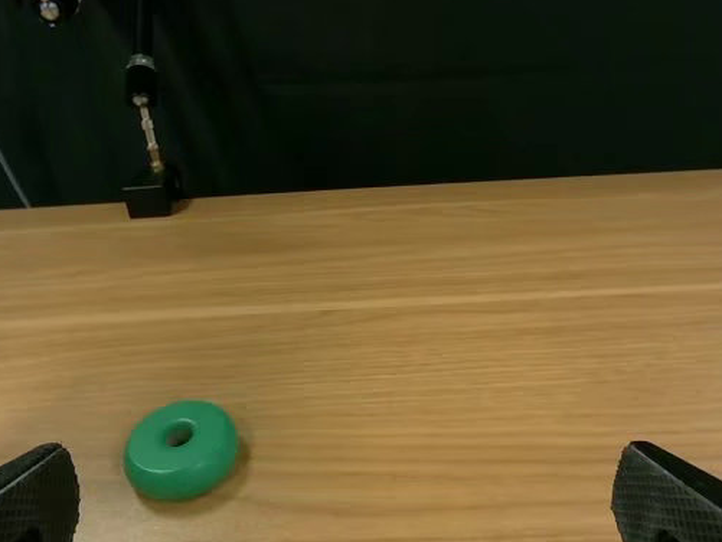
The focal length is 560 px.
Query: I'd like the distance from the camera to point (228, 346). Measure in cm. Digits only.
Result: 38.5
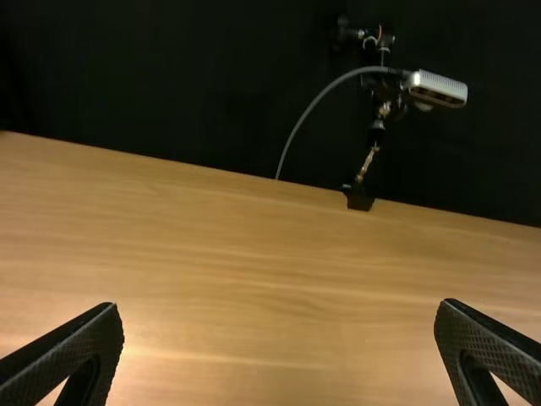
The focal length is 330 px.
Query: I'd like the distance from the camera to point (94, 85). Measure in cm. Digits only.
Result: 60.4
